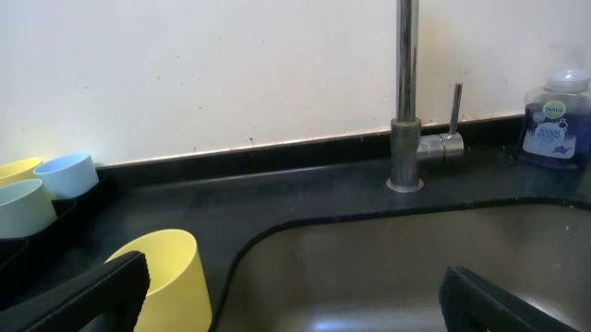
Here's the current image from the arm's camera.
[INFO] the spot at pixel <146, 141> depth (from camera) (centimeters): 51.3
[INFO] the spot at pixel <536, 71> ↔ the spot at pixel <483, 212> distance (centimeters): 25.0
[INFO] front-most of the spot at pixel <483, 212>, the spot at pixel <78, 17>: spot at pixel <483, 212>
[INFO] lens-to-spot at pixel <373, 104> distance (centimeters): 47.3
